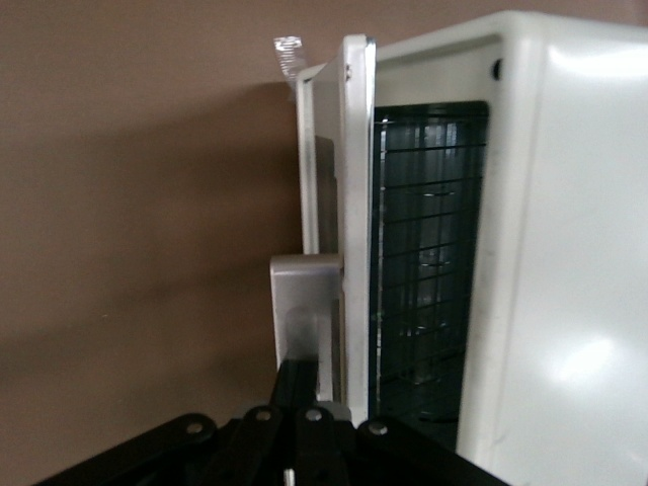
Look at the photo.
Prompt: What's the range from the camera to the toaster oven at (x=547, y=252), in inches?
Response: 6.1 inches

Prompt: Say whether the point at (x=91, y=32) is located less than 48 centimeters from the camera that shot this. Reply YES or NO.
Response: YES

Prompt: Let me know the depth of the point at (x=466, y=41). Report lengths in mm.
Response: 139 millimeters

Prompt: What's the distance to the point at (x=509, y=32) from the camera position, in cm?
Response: 12.5 centimeters

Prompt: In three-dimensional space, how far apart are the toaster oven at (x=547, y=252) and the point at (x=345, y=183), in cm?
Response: 8.9 centimeters

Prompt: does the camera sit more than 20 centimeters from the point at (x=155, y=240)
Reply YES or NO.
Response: YES

